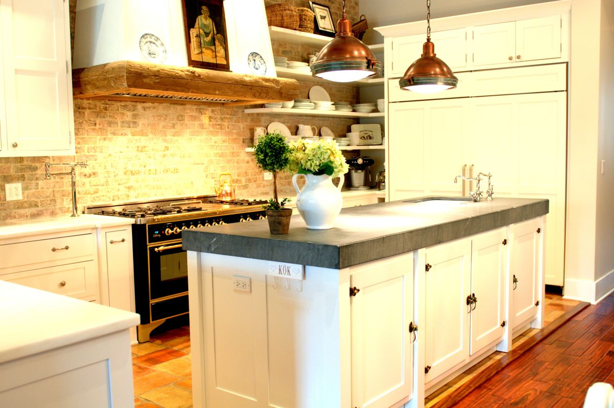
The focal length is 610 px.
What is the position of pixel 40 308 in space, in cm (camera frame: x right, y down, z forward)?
(-78, 30, 178)

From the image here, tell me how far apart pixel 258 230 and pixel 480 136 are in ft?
11.6

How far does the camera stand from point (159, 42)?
4469mm

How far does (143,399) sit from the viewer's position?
3.38m

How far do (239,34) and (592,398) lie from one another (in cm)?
468

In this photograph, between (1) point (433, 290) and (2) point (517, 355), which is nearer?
(1) point (433, 290)

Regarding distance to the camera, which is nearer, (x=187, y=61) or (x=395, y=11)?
(x=187, y=61)

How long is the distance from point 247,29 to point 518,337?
3.26 metres

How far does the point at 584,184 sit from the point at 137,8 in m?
3.94

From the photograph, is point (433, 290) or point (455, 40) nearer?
point (433, 290)

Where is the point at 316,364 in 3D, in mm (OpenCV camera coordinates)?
(43, 687, 2619)

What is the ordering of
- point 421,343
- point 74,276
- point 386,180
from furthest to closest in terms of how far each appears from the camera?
point 386,180 > point 74,276 > point 421,343

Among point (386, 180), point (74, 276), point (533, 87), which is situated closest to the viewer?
point (74, 276)

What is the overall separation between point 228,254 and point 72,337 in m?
1.34

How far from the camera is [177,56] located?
4582 mm

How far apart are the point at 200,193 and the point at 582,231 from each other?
3.40m

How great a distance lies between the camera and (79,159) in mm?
4547

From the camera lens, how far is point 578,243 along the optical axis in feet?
17.8

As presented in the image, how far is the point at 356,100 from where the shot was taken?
24.6ft

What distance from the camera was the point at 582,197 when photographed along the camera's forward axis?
17.6 feet

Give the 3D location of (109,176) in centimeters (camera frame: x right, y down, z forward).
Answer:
(-153, -21, 475)

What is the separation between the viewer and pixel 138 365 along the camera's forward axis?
389 cm

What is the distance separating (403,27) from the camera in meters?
6.17
